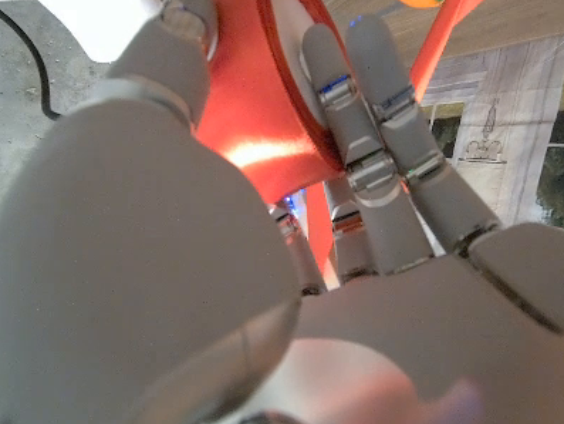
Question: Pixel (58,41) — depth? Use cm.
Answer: 66.6 cm

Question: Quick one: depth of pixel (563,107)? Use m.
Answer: 0.517 m

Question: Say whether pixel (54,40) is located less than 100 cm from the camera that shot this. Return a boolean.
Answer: true

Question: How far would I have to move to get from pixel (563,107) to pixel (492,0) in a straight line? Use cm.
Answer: 21.2 cm

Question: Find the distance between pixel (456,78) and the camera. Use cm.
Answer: 71.5 cm

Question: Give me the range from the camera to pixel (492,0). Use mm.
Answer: 474 mm

